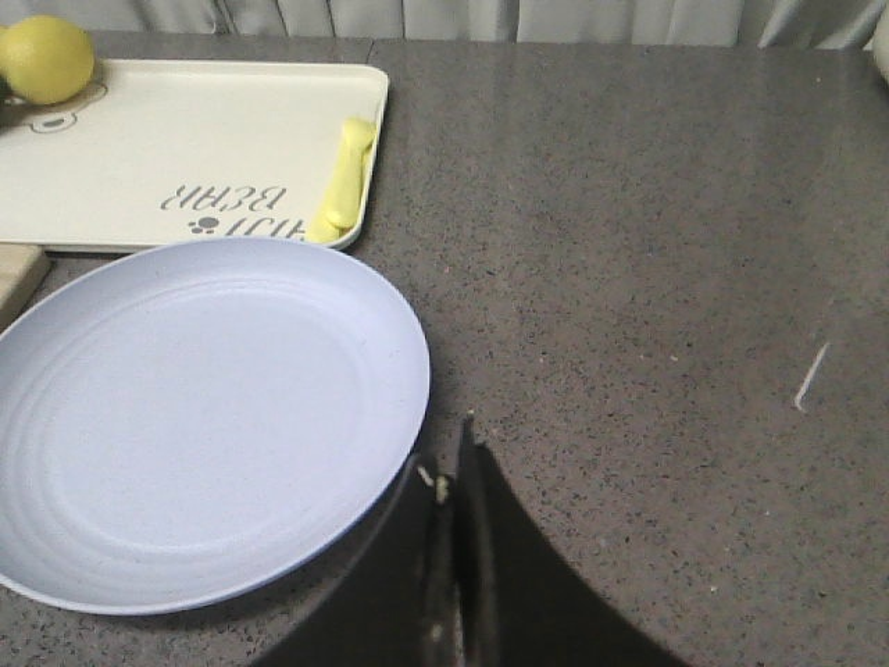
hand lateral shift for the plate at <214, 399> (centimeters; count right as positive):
-12
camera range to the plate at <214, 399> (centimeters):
36
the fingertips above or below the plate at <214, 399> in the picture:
below
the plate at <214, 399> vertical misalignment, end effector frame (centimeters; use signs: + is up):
-10
